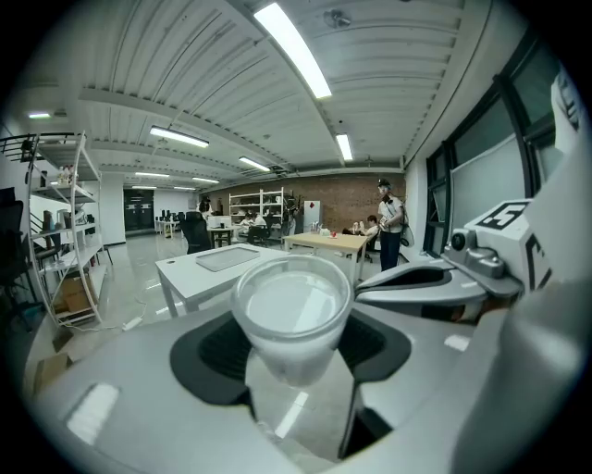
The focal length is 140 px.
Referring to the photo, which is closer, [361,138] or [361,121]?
[361,121]

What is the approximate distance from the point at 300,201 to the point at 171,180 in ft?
17.432

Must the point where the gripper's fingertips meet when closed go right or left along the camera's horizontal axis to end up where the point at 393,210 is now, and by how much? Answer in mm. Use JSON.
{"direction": "right", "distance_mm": 1293}

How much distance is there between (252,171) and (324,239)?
435.6 cm

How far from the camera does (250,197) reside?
212.28 inches

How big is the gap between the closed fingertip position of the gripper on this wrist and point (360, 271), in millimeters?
2300

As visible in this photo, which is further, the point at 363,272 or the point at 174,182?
the point at 174,182

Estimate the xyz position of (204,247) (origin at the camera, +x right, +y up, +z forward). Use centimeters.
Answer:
(-147.7, -18.8, 203.3)

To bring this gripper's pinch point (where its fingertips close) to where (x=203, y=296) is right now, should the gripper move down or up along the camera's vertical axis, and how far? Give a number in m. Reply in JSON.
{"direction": "down", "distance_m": 0.183}

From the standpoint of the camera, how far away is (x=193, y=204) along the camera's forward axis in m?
5.518

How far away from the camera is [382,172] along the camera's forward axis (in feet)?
11.539

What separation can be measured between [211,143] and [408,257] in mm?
5458

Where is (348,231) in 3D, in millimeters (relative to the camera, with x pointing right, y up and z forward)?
(1267, 102, 3255)

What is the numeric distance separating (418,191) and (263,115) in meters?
3.435

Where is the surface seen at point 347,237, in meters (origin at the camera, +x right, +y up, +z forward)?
(0.716, -0.019, 1.874)

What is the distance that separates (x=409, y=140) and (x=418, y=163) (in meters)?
0.553

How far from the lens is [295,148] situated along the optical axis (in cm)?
322.6

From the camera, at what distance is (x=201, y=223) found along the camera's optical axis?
2.033 meters

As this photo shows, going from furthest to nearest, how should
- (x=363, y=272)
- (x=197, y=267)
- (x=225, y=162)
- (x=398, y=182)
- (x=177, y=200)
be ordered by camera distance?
(x=177, y=200)
(x=225, y=162)
(x=398, y=182)
(x=363, y=272)
(x=197, y=267)

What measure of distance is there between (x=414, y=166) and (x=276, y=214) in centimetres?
426.5

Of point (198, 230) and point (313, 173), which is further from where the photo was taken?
point (313, 173)

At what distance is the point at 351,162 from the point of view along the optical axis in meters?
3.799

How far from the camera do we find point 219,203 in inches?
219.22

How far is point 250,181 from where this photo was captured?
212.20 inches

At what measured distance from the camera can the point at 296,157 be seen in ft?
12.621

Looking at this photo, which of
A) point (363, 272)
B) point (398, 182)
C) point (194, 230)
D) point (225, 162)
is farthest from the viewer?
point (225, 162)

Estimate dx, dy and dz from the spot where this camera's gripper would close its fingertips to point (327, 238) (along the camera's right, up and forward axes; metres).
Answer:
(0.413, 0.024, 1.696)
